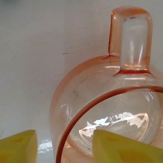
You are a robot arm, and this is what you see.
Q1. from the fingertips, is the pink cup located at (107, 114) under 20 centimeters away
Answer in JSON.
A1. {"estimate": true}

